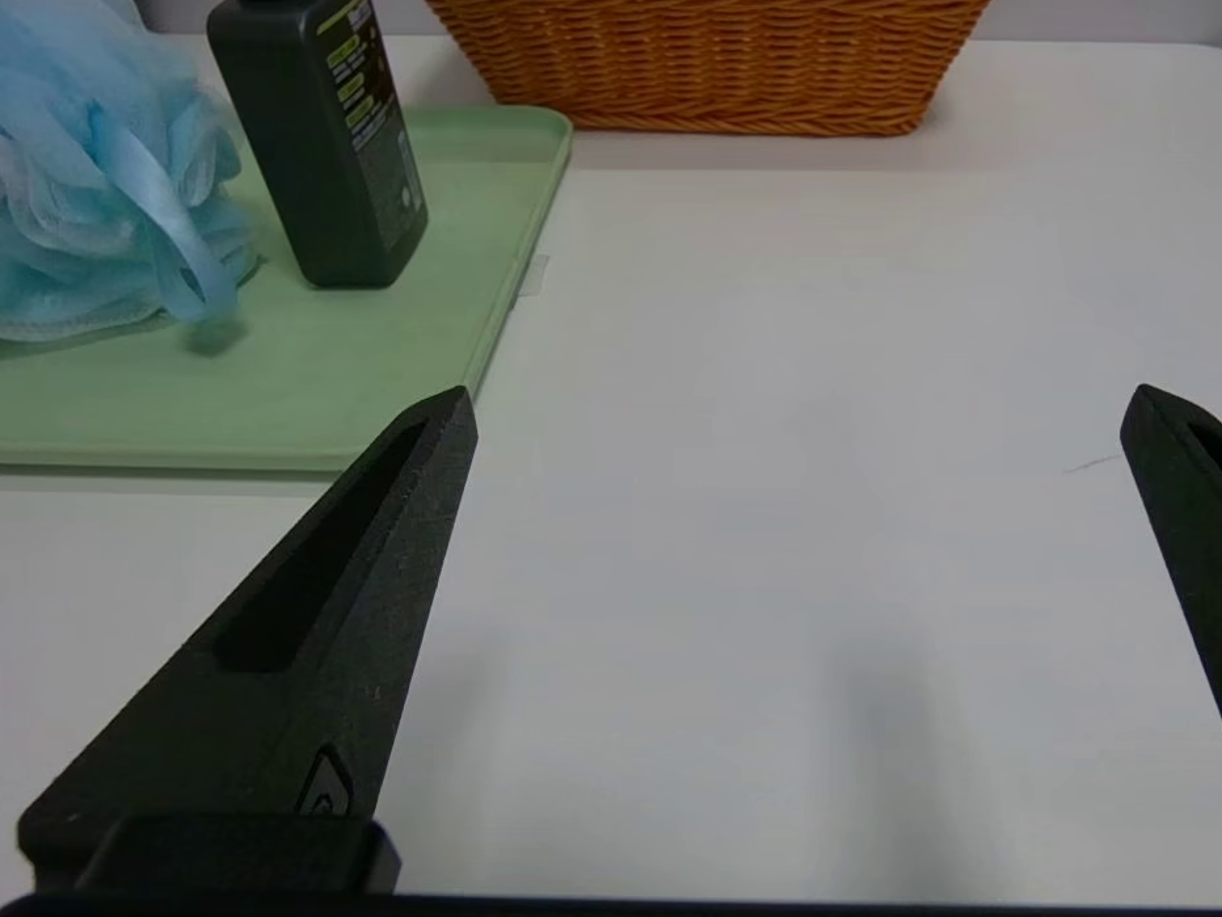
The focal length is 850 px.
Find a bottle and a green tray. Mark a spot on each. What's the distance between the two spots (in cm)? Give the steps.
Bottle: at (293, 29), depth ≈ 26.8 cm
Green tray: at (264, 394), depth ≈ 29.0 cm
Offset in the image plane ≈ 11.6 cm
Depth offset = 29.0 - 26.8 = 2.2 cm
Straight-line distance = √(offset in the image plane² + depth offset²) = √(11.6² + 2.2²) = 11.8 cm
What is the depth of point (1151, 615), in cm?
22.5
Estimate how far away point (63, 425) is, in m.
0.279
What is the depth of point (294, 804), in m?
0.065
